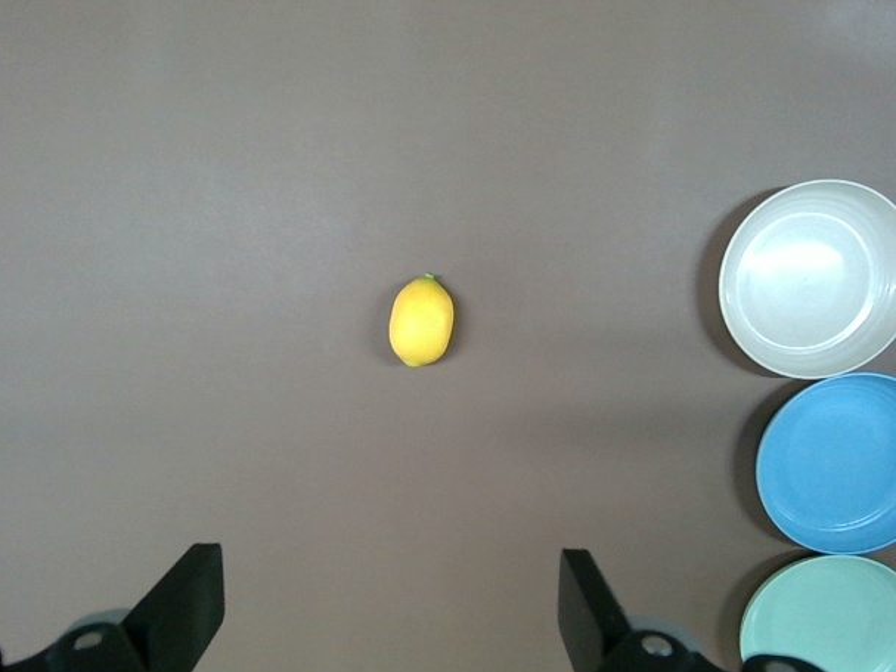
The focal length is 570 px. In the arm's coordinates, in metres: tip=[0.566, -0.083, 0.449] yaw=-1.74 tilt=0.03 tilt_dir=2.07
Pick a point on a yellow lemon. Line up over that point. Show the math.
Yellow lemon: pixel (421, 313)
Spot straight below the gripper: (429, 373)
Offset right in the image ≈ -0.006 m
Offset up in the image ≈ 0.065 m
Image right, in the arm's axes = (cos(yaw), sin(yaw)) = (cos(-1.74), sin(-1.74)) = (-0.168, -0.986)
Image up, in the arm's axes = (-sin(yaw), cos(yaw)) = (0.986, -0.168)
Move = offset right × image right + offset up × image up = -0.006 × (-0.168, -0.986) + 0.065 × (0.986, -0.168) = (0.065, -0.005) m
New position = tip + move = (0.566, -0.083) + (0.065, -0.005) = (0.631, -0.088) m
Distance to move = √(0.065² + (-0.005)²) = 0.065 m
Already lined up (within 0.02 m)? 0.065 ≥ 0.02, so no
